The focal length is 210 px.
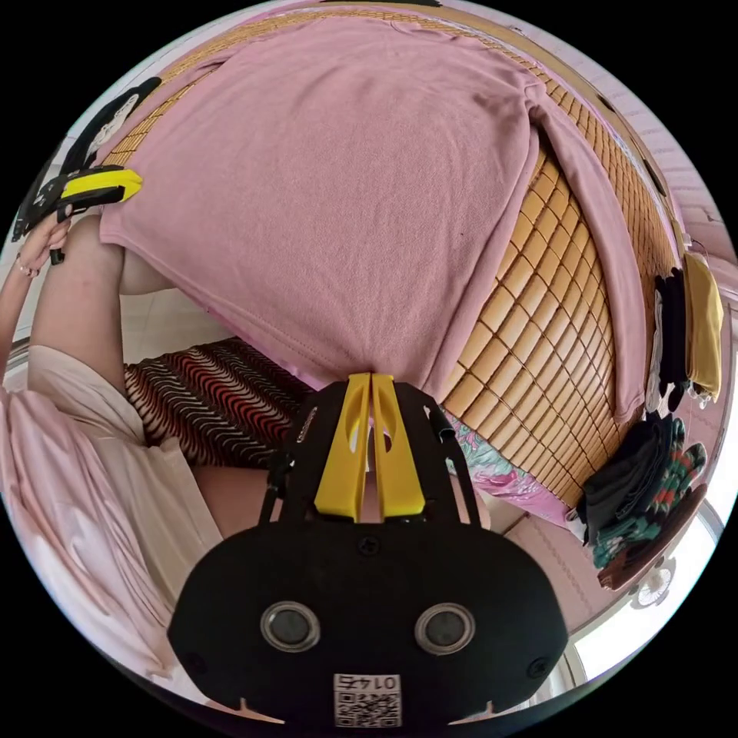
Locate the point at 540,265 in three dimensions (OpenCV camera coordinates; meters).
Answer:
(0.169, -0.110, 0.154)

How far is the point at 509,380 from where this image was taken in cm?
18.5

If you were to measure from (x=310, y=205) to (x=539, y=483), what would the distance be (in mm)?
423

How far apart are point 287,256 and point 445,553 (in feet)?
0.626

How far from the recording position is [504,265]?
15.5cm

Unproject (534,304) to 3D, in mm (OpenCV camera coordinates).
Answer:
(161, -71, 165)

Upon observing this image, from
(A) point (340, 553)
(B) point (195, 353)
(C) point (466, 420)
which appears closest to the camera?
(A) point (340, 553)

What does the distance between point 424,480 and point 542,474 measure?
29.6 centimetres

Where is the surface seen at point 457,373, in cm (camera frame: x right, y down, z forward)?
(7.9, -0.4, 18.1)

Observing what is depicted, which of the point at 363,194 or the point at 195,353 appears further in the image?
the point at 195,353

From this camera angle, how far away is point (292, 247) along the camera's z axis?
0.467 feet

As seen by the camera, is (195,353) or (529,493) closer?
(529,493)

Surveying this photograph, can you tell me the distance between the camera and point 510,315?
16.8cm

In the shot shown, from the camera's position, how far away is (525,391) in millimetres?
189

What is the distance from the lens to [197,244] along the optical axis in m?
0.140

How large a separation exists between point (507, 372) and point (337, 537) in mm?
202

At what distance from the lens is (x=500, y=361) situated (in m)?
0.179

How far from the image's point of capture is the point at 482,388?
18.6cm

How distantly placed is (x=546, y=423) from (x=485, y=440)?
0.089 m

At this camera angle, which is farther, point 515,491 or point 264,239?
point 515,491

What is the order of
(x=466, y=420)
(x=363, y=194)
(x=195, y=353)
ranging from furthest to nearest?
(x=195, y=353)
(x=466, y=420)
(x=363, y=194)

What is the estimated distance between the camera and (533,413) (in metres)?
0.198

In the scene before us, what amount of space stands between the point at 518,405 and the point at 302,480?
0.724 ft
